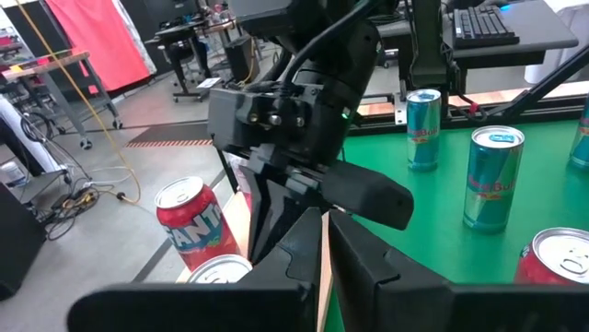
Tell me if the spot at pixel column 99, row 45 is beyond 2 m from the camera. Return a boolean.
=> True
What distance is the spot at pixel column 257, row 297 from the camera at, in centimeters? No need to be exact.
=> 3
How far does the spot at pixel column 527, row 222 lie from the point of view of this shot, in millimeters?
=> 393
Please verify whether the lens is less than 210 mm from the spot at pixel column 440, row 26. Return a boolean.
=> False
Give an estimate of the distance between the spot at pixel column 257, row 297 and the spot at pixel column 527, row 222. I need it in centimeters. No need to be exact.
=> 48
